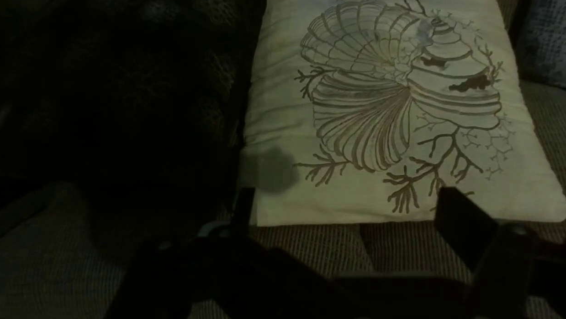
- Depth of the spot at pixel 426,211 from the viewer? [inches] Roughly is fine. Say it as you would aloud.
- sixteen inches
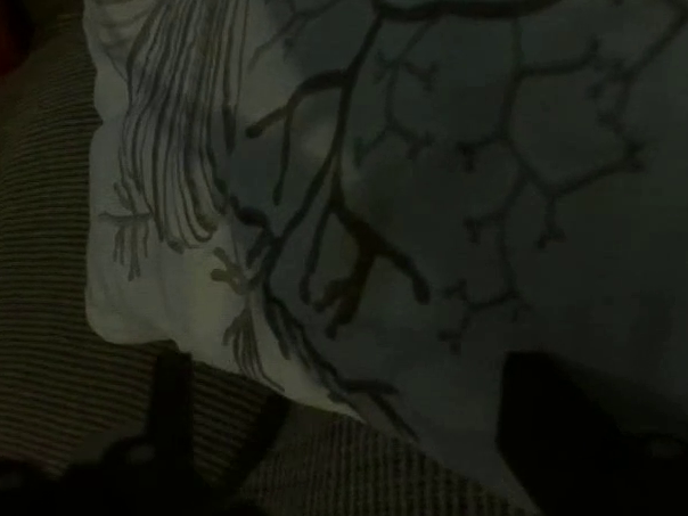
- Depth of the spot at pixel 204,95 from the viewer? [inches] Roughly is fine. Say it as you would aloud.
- ten inches
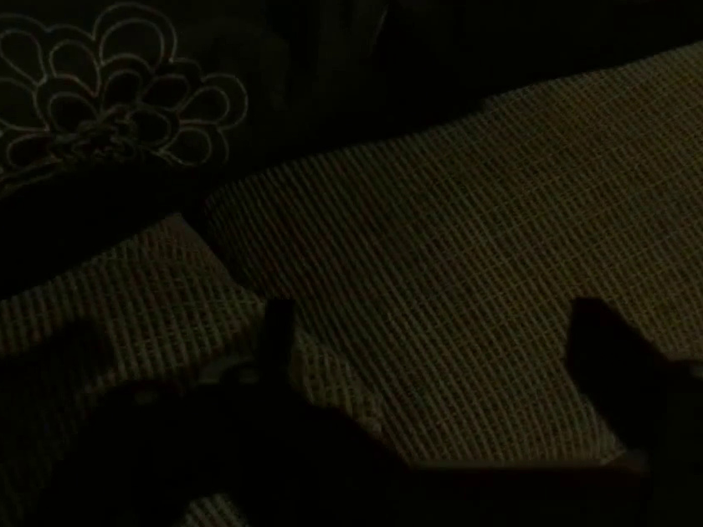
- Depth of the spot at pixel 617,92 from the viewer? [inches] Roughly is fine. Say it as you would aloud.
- fifteen inches
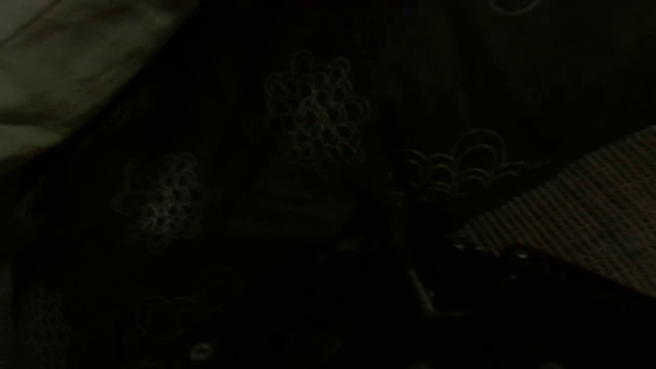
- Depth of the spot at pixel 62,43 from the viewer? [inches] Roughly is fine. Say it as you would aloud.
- five inches
